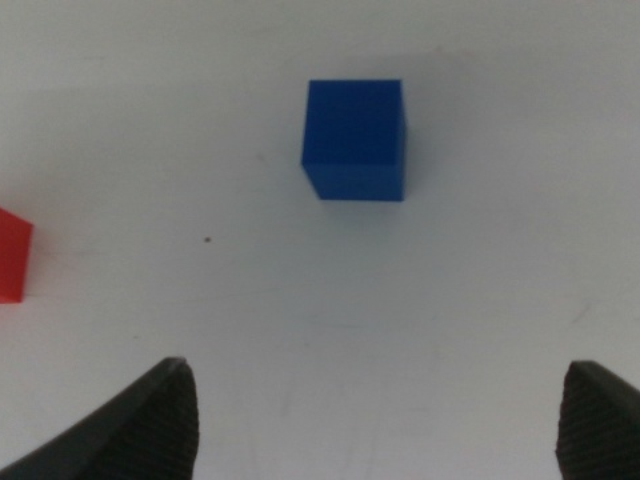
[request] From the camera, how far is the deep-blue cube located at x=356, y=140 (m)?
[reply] 0.315 m
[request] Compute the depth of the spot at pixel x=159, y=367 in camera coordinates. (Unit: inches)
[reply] 4.4 in
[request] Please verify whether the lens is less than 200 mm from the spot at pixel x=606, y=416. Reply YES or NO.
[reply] YES
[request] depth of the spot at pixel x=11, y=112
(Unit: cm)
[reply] 42.4 cm
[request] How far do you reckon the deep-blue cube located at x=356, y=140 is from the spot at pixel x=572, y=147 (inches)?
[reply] 5.1 in
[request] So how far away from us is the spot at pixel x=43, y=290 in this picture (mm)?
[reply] 381 mm
